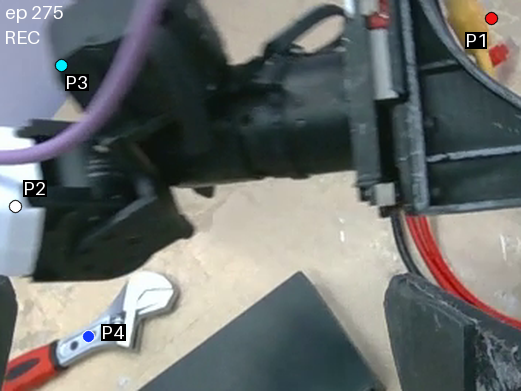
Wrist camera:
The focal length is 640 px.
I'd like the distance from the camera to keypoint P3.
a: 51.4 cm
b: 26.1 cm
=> b
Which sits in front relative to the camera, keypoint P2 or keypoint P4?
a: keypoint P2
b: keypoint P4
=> a
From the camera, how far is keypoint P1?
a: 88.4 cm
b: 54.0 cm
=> b
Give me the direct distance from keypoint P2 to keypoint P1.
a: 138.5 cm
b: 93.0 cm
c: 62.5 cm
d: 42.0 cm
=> d
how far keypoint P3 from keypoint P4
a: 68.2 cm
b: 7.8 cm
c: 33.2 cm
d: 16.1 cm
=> c
